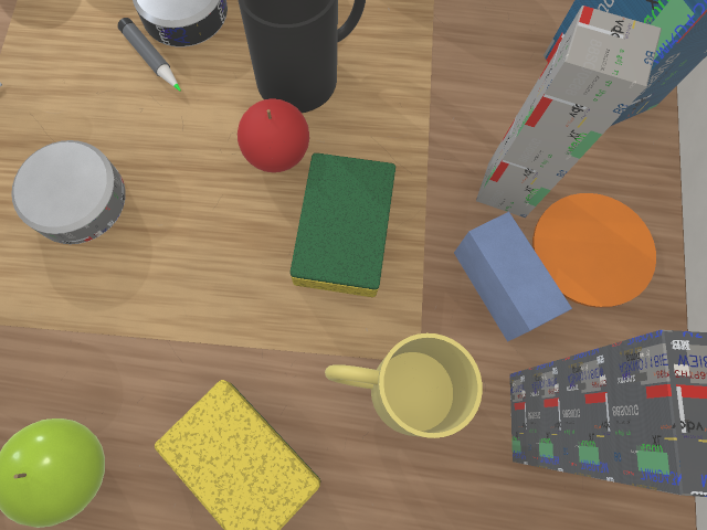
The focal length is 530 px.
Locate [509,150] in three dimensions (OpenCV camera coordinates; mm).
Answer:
(111, -81, 388)

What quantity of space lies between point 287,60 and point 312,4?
0.242ft

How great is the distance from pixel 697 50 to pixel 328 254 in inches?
12.51

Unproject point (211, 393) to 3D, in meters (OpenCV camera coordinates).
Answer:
(-0.105, 0.095, 0.390)

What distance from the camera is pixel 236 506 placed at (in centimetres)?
36.8

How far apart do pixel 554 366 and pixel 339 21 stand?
1.244 ft

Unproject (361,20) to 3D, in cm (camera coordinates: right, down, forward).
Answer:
(0.7, -24.0, 52.6)

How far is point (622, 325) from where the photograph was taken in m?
0.448

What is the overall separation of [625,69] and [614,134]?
0.224 meters

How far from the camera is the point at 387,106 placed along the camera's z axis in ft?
1.637

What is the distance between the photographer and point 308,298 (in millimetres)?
443

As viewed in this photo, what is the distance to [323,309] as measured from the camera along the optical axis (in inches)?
17.36

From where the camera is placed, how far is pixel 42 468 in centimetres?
33.7

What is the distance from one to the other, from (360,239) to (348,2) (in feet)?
0.863

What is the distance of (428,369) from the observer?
0.426m

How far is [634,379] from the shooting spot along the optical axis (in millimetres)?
255

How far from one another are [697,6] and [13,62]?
57.0 centimetres

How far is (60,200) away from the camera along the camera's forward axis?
423 mm
